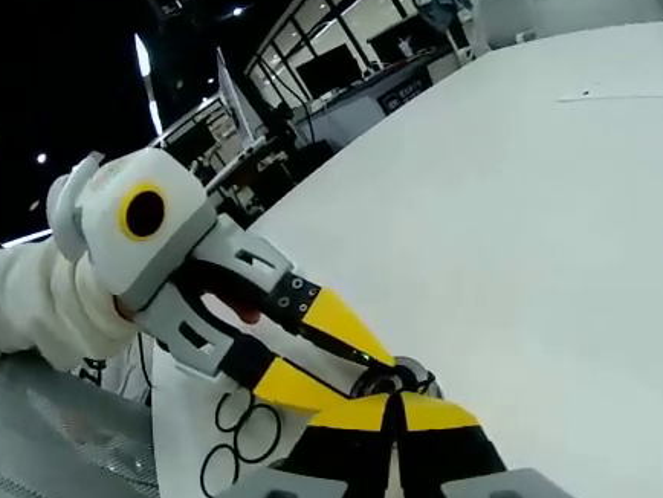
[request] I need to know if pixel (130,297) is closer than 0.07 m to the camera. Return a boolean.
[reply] False
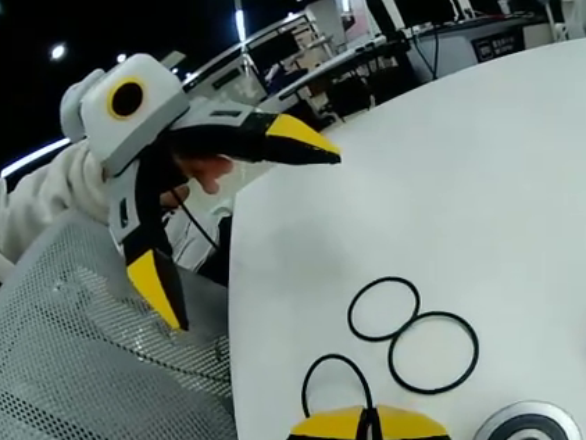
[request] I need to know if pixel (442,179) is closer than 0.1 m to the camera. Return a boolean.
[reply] False
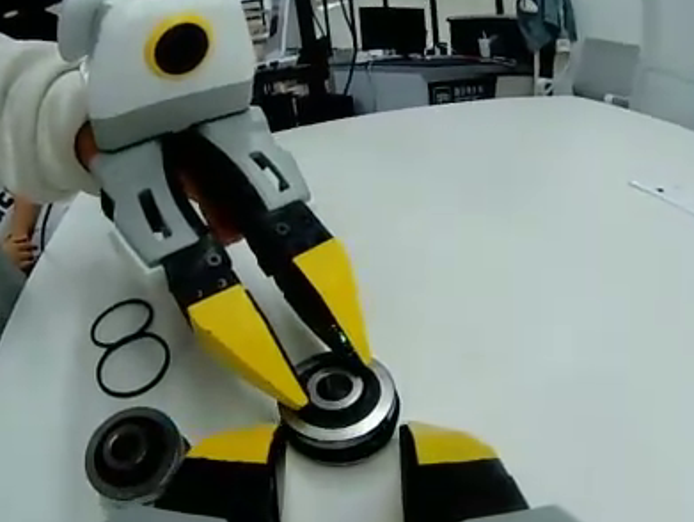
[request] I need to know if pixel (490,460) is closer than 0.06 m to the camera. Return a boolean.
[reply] False
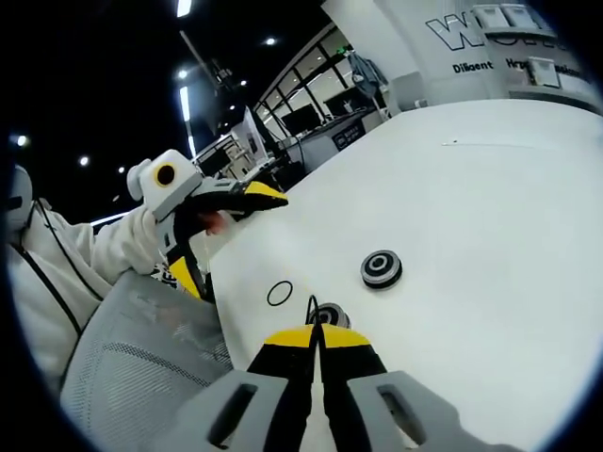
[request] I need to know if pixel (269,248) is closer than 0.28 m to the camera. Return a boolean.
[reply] False
